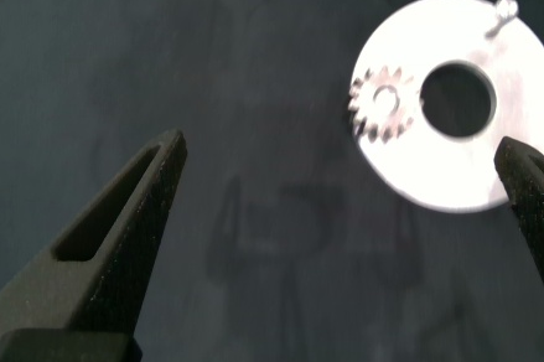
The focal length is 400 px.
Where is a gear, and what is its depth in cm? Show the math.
Pixel: (386, 94)
Endpoints: (348, 104), (419, 104)
Size in pixels = 419 - 348 = 71 px
Real size ≈ 4.2 cm
Distance = focal length · real size / size in pixels = 400 · 4.2 / 71 = 23.7 cm
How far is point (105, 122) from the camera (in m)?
0.249
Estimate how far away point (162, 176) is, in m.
0.109
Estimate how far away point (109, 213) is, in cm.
9.0
